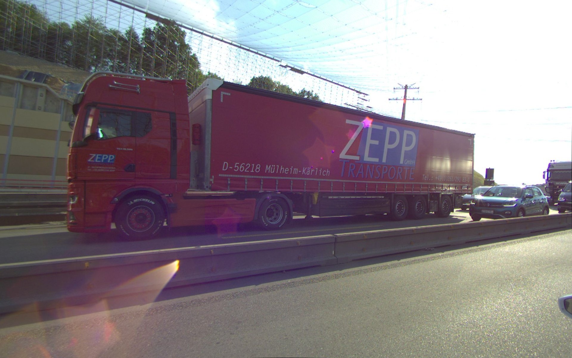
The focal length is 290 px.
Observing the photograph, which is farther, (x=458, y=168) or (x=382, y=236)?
(x=458, y=168)

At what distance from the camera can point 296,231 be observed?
8735 millimetres

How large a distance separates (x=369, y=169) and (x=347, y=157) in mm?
1124

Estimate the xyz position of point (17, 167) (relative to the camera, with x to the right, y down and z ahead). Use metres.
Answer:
(-35.87, -1.68, 38.92)

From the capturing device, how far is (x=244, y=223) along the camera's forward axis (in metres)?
9.71

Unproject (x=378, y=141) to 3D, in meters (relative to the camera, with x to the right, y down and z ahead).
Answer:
(3.45, -1.45, 11.25)

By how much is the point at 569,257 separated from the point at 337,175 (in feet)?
19.6

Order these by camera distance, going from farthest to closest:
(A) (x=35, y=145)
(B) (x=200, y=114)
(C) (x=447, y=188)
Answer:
1. (A) (x=35, y=145)
2. (C) (x=447, y=188)
3. (B) (x=200, y=114)

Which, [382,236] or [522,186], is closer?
[382,236]

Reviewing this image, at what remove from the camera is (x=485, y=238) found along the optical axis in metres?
8.05

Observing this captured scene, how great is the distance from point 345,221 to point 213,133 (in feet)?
18.4

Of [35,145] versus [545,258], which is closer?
[545,258]

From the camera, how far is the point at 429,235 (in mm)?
7128

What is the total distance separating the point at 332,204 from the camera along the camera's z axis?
32.5ft

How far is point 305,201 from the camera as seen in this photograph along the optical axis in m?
9.98

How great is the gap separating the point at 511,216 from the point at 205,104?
9.87 meters

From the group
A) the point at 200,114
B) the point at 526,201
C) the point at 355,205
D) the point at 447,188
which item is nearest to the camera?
the point at 200,114

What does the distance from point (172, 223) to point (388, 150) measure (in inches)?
328

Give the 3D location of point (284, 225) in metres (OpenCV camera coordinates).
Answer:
(-0.13, 1.34, 9.28)

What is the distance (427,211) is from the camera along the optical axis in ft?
50.8

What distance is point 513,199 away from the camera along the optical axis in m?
11.7

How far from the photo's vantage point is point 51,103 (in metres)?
42.4

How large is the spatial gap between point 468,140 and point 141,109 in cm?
1470
